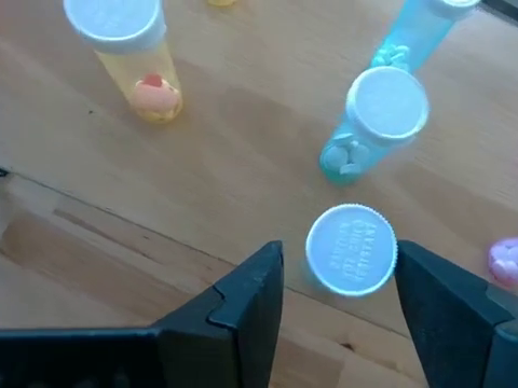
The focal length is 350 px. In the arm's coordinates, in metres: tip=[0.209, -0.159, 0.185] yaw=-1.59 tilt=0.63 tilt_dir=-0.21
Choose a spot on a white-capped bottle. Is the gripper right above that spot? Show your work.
White-capped bottle: at (352, 250)
Where the gripper would land: (345, 253)
Offset right in the image ≈ -0.001 m
Offset up in the image ≈ -0.001 m
Image right, in the arm's axes = (cos(yaw), sin(yaw)) = (cos(-1.59), sin(-1.59)) = (-0.019, -1.000)
Image up, in the arm's axes = (-sin(yaw), cos(yaw)) = (1.000, -0.019)
Move = offset right × image right + offset up × image up = -0.001 × (-0.019, -1.000) + (-0.001) × (1.000, -0.019) = (-0.001, 0.001) m
Goal = tip + move = (0.209, -0.159) + (-0.001, 0.001) = (0.208, -0.158) m
Length of the move = √((-0.001)² + 0.001²) = 0.001 m
Lined up (within 0.02 m)? 0.001 < 0.02, so yes
